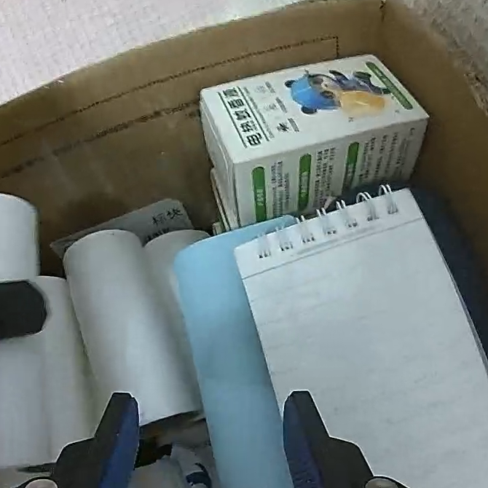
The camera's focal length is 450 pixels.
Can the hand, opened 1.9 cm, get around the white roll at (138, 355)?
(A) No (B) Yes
(A) No
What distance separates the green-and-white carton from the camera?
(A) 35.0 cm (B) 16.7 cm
(B) 16.7 cm
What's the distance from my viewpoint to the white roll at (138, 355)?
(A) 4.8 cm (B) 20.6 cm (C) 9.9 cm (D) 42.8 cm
(B) 20.6 cm
